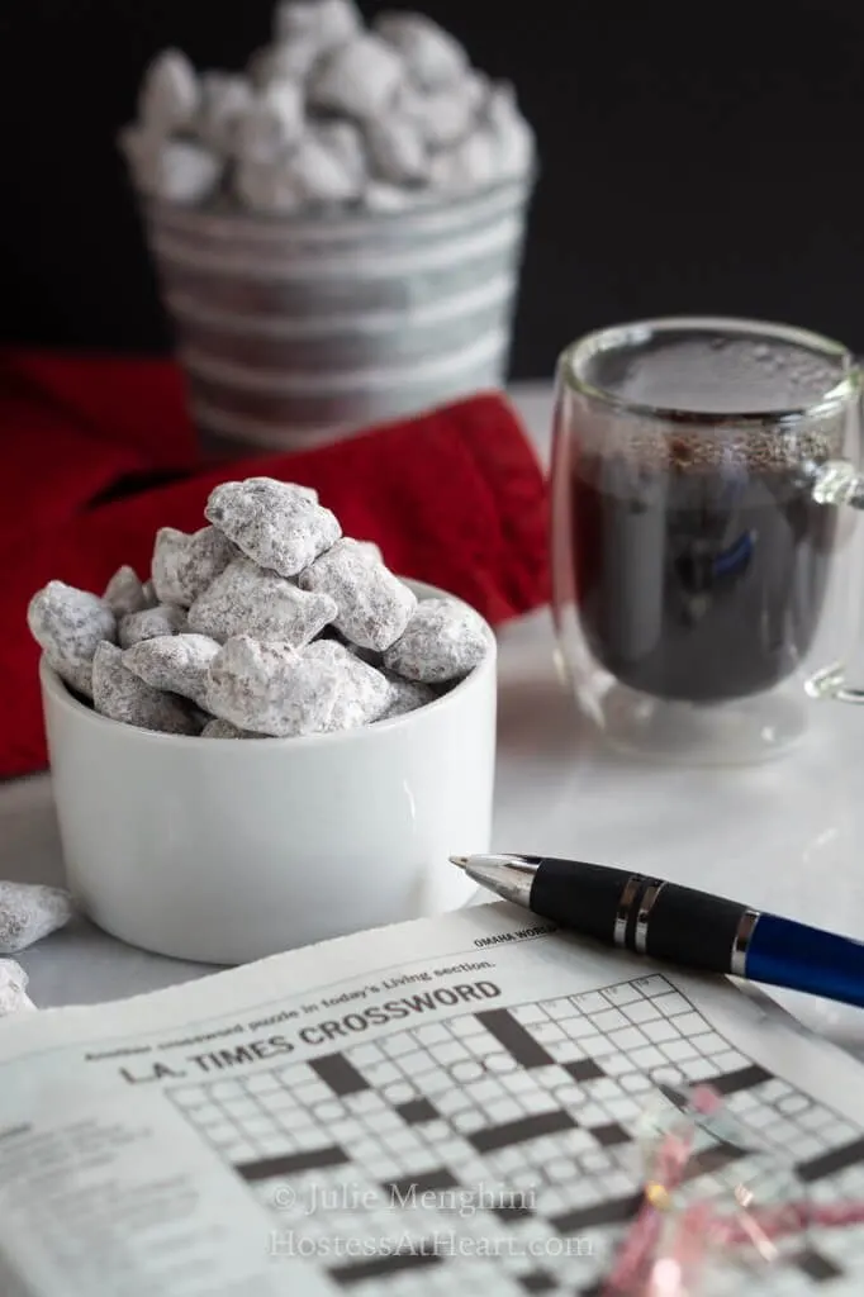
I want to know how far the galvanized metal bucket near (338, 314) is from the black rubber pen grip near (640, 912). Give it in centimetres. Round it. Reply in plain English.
The galvanized metal bucket near (338, 314) and the black rubber pen grip near (640, 912) are 32 cm apart.
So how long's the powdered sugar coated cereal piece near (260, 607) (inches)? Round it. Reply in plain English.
Lengthwise, the powdered sugar coated cereal piece near (260, 607) comes in at around 1 in.
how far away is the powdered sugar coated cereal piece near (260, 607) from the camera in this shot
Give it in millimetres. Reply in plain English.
The powdered sugar coated cereal piece near (260, 607) sits 518 mm from the camera.
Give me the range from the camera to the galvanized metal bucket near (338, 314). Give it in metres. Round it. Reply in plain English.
Measured from the camera, the galvanized metal bucket near (338, 314) is 0.78 m away.
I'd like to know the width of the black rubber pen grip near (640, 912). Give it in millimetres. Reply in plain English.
The physical width of the black rubber pen grip near (640, 912) comes out to 14 mm.
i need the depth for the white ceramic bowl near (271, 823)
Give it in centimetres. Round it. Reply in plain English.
Seen from the camera, the white ceramic bowl near (271, 823) lies at a depth of 51 cm.
